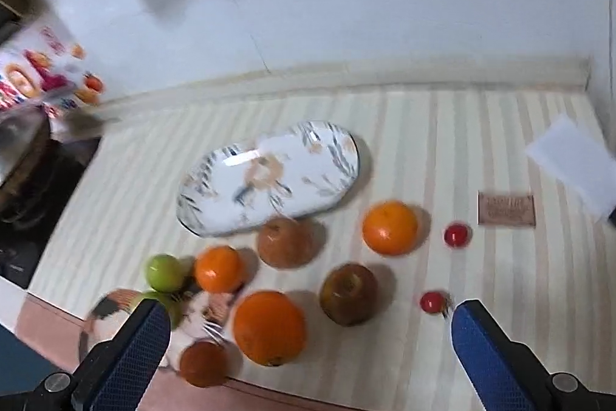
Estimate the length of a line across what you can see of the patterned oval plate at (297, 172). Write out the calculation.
Real span: about 28.0 cm
Edge pixels: (177, 205), (358, 153)
Apparent span = sqrt((358 - 177)^2 + (205 - 153)^2) = 188 px
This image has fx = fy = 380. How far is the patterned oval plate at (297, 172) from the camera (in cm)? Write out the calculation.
Distance from the camera = focal length * real span / apparent span = 380 * 28.0 / 188 = 56.6 cm
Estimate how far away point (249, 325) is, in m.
0.363
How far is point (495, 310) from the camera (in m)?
0.358
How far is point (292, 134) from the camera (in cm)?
56.5
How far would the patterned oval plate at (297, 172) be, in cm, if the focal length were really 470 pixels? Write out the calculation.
Distance from the camera = focal length * real span / apparent span = 470 * 28.0 / 188 = 70.0 cm
